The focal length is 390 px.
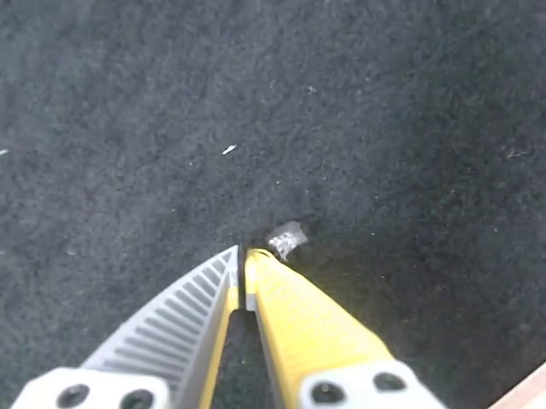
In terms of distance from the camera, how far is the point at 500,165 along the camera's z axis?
0.428 feet

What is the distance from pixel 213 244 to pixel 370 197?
0.178 ft

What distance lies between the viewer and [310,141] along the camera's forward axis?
4.84 inches

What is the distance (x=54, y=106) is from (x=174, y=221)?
0.049 m

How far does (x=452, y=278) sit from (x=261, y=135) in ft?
0.275

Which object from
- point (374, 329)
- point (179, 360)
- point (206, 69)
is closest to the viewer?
point (179, 360)

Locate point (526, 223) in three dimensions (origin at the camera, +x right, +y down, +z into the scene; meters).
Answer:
(0.092, 0.008, 0.136)

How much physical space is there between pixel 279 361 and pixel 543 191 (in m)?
0.112

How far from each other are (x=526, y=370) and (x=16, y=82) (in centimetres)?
20.1

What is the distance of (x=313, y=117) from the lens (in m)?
0.121

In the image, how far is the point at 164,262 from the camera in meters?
0.126

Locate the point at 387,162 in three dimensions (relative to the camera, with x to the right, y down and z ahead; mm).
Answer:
(40, -12, 127)

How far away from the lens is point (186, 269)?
5.02 inches

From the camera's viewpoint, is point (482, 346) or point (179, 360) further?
point (482, 346)

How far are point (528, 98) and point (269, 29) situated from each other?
8.7cm

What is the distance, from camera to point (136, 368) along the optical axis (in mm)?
78

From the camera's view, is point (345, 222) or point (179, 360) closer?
point (179, 360)

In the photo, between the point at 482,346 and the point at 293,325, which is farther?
the point at 482,346

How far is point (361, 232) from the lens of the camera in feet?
0.428

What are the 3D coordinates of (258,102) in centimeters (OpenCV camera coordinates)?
(-0.2, -3.0, 11.9)

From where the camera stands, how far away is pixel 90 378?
0.231 feet

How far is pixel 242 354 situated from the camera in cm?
13.6

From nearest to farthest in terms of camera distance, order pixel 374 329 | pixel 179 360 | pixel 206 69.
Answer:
pixel 179 360 < pixel 206 69 < pixel 374 329
